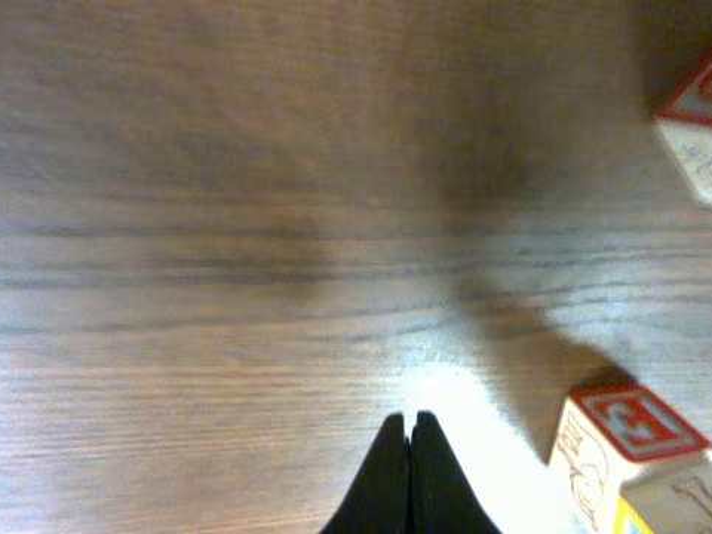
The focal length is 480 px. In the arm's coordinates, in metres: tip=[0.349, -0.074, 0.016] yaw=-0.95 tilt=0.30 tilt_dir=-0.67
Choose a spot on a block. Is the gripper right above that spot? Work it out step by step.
Block: at (626, 439)
Where the gripper would land: (378, 361)
Gap right in the picture ≈ 0.065 m
Gap up in the picture ≈ -0.026 m
Picture right, in the arm's axes = (cos(yaw), sin(yaw)) = (cos(-0.95), sin(-0.95)) = (0.582, -0.813)
Picture up, in the arm's axes = (-sin(yaw), cos(yaw)) = (0.813, 0.582)
Move = gap right * picture right + gap up * picture up = 0.065 * (0.582, -0.813) + (-0.026) * (0.813, 0.582) = (0.017, -0.068) m
Target = tip + move = (0.349, -0.074) + (0.017, -0.068) = (0.366, -0.142) m
Distance to move = sqrt(0.017^2 + (-0.068)^2) = 0.070 m
Lined up (within 0.02 m)? 0.070 >= 0.02, so no
